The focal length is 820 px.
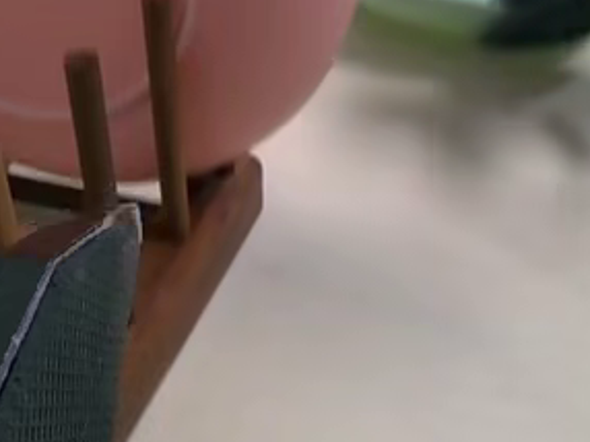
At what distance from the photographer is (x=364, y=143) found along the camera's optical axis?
1.074 feet

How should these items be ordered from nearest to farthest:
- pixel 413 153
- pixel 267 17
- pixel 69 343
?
1. pixel 69 343
2. pixel 267 17
3. pixel 413 153

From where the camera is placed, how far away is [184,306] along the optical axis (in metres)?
0.235

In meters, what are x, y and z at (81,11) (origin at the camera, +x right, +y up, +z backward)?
(-0.058, 0.057, -0.219)

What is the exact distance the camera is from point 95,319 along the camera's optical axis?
0.088 meters

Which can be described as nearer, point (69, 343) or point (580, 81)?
point (69, 343)

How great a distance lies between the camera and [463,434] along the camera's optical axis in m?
0.216

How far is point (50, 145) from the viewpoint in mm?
255

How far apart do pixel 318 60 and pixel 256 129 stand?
0.029 m

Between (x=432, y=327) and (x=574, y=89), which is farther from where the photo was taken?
(x=574, y=89)

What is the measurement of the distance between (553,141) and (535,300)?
0.327 ft

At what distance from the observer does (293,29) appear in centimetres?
21.5

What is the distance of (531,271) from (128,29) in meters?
0.148

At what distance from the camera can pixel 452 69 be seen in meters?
0.378

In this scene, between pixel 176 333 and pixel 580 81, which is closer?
pixel 176 333

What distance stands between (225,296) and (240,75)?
0.236 ft

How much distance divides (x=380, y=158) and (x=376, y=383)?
0.114m

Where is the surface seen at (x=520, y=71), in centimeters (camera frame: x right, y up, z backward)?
(10.6, 7.0, -37.8)

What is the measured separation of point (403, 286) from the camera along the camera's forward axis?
0.855 ft

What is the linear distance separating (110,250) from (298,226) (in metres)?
0.191

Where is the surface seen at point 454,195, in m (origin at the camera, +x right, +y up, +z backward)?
(0.059, 0.010, -0.301)

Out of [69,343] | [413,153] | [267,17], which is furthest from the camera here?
[413,153]

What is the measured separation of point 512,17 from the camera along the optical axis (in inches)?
14.21
